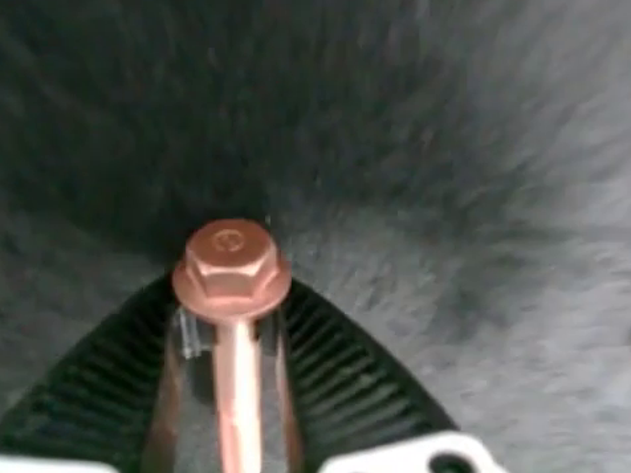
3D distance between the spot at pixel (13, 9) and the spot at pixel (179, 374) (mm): 65
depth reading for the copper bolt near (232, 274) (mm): 101
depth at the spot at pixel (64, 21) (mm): 89
